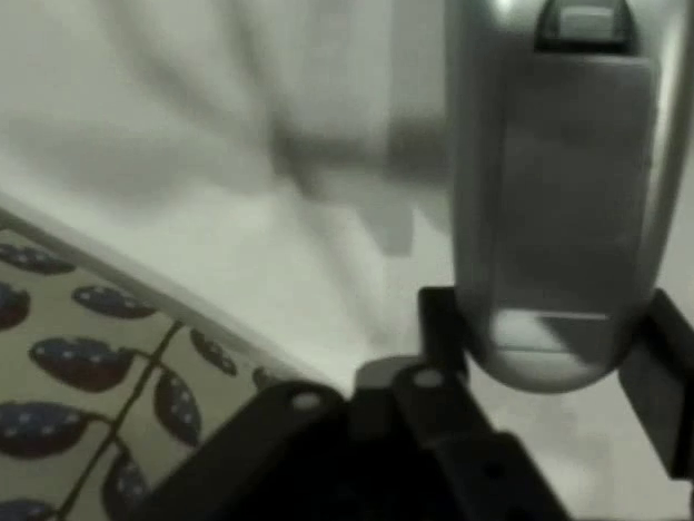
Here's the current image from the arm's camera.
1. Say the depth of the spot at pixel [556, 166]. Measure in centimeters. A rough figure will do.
Its depth is about 13 centimeters.
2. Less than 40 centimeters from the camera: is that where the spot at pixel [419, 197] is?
Yes
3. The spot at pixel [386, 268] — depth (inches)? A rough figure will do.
Depth: 8 inches.
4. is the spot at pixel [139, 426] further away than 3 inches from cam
Yes
